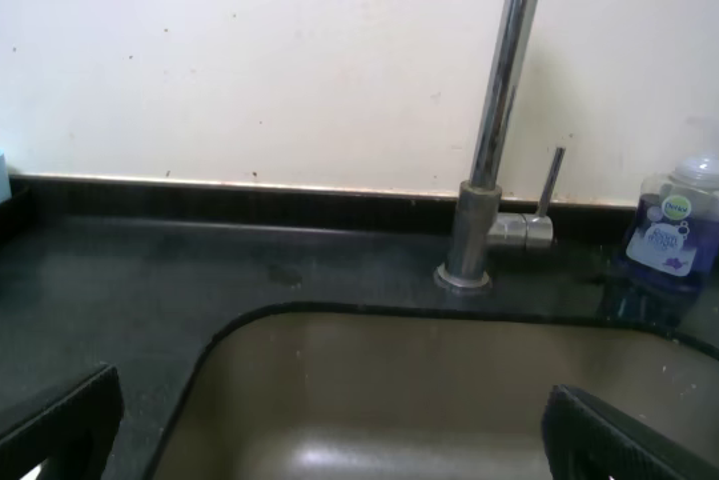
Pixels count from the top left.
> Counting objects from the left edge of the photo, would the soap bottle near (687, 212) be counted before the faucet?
No
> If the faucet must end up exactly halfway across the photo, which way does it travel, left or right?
Left
